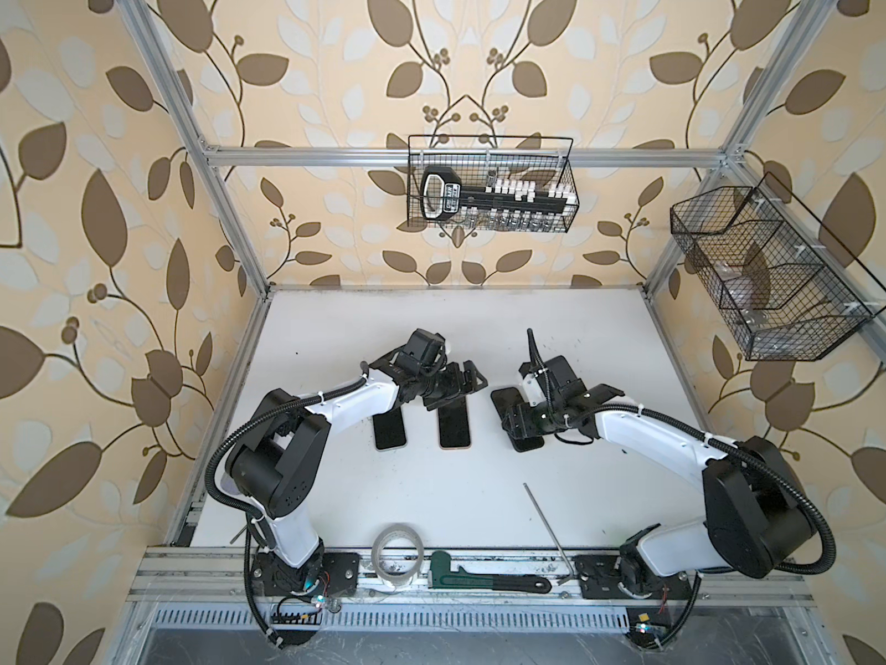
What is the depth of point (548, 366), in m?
0.704
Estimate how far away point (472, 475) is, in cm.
91.0
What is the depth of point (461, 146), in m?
0.930
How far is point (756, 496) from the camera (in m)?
0.469
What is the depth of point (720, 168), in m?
0.929
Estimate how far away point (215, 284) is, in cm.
100.6
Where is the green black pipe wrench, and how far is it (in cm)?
(440, 576), 74.0 cm
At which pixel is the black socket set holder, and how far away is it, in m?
(506, 201), 0.838 m
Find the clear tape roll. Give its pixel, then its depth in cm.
(386, 532), 76.7 cm
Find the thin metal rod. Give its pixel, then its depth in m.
(573, 575), 0.755 m
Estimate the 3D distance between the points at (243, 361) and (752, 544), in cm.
110.2
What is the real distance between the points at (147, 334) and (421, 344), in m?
0.538
